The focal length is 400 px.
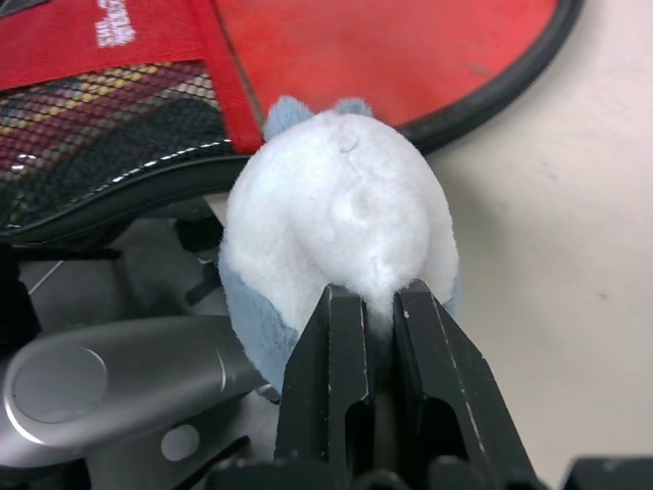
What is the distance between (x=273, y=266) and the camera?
0.10 metres

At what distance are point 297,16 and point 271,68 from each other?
30 millimetres

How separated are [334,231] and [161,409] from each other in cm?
33.1

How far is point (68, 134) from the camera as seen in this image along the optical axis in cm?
16.7

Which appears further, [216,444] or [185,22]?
[216,444]

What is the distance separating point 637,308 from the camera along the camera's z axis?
16.3cm

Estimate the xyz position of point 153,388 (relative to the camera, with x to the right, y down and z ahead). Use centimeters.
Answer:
(-14.2, 12.2, 33.8)

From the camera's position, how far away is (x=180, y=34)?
0.575 ft

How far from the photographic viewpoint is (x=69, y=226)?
0.538 ft

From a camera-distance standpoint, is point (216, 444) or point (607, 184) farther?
point (216, 444)

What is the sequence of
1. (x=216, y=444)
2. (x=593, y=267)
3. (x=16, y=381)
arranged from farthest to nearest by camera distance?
(x=216, y=444), (x=16, y=381), (x=593, y=267)

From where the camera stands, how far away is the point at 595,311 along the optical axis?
164mm

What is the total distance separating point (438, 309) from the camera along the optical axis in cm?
7.6

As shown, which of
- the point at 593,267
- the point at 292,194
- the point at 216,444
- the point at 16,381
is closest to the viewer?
the point at 292,194

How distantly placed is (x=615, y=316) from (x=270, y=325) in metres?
0.15

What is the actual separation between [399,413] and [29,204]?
0.17 m

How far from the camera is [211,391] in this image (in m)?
0.40

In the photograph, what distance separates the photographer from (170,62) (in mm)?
172

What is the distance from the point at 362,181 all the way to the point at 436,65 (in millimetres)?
113

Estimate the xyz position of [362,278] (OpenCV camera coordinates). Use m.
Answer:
(0.009, 0.007, 0.083)

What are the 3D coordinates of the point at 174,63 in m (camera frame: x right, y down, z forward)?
(-0.063, -0.077, 0.171)

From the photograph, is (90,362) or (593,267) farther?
(90,362)

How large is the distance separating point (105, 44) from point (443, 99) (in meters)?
0.15
